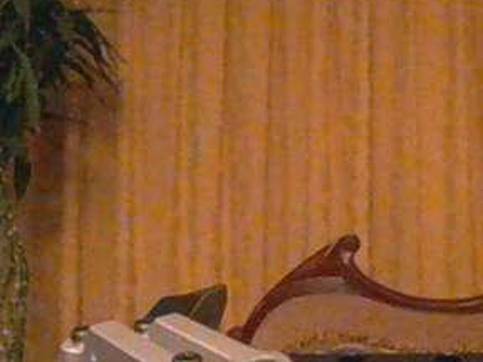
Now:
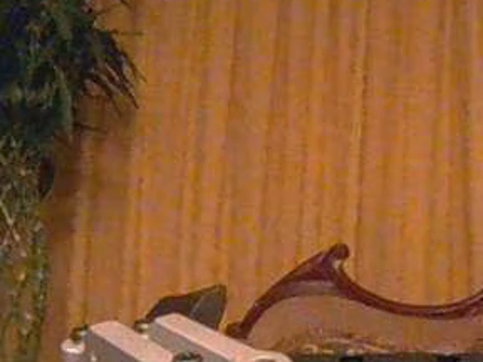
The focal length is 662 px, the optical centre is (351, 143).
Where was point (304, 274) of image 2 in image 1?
[312, 269]
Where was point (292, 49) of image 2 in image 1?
[289, 23]
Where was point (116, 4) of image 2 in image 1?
out of view
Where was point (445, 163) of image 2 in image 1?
[462, 140]
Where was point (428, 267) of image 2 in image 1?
[449, 255]
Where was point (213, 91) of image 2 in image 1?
[205, 73]
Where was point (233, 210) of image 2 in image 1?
[233, 202]
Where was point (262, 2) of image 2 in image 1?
out of view
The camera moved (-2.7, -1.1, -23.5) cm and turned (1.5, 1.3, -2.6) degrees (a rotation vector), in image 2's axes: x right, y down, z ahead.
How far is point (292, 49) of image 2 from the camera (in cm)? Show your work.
Match in image 1: (289, 23)
Lens distortion: small
With the camera's turn undone = (289, 23) rotated by (-1.5, -1.3, 2.6) degrees = (279, 38)
Parallax in x = 279 - 292 = -13 px
Pixels from centre = 279 - 351 = -72 px
Depth = (focal length * move right - pixels from centre * move ahead) / parallax = (662 * (-2.7) - (-72) * (-23.5)) / (-13) = (-1787.4 - 1692) / (-13) = -3479.4 / (-13) = 267.6 cm
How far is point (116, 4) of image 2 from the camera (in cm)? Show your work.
Match in image 1: out of view, so can't triangulate
Depth by eye ~ 263.6 cm
